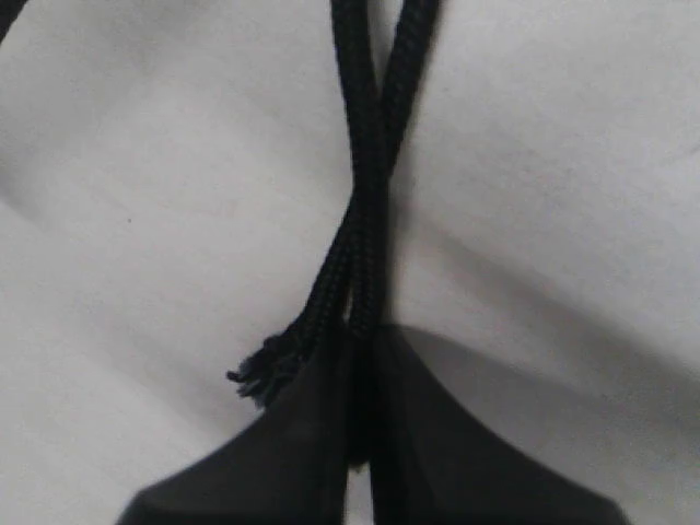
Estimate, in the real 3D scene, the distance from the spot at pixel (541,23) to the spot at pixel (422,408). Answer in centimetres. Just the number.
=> 6.9
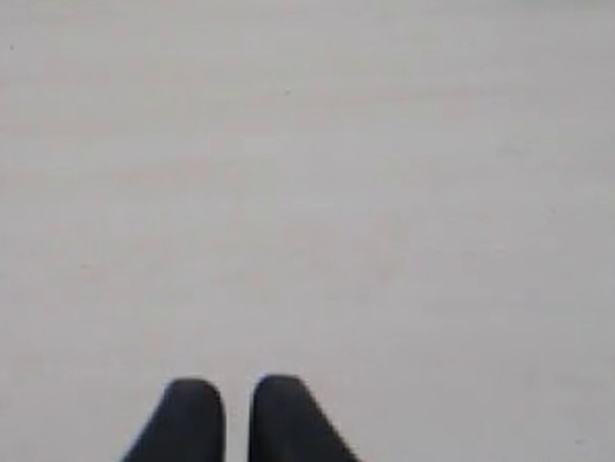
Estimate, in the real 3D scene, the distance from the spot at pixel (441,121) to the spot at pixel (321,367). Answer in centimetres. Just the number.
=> 19.8
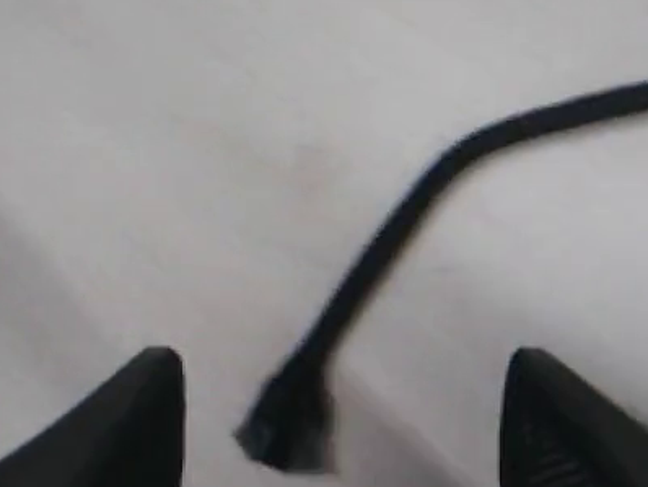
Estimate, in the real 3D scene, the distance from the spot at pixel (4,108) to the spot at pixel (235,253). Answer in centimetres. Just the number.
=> 9.7
